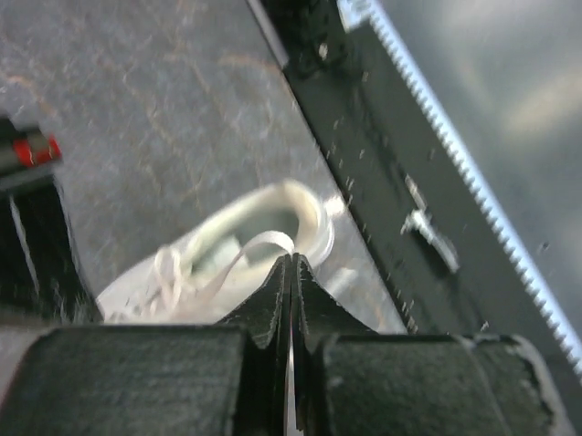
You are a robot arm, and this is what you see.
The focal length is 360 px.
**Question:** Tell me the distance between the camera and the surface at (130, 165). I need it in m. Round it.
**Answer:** 0.40 m

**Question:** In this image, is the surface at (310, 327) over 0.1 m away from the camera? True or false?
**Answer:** false

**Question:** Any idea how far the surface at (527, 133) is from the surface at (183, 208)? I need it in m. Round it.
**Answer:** 0.36 m

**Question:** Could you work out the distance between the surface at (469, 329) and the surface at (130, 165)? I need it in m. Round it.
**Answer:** 0.39 m

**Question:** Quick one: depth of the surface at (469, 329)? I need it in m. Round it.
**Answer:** 0.33 m

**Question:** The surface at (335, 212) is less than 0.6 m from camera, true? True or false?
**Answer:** true

